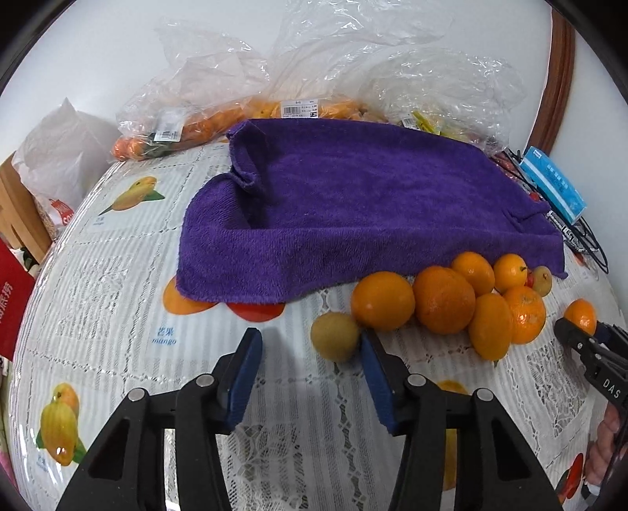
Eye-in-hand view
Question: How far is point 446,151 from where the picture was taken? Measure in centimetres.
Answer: Roughly 27.2 cm

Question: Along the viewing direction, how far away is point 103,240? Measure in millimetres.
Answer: Roughly 163 mm

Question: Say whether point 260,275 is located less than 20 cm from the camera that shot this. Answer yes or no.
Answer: Yes

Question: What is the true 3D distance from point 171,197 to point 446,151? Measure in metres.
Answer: Roughly 0.352 m

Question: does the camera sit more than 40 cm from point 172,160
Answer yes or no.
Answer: No

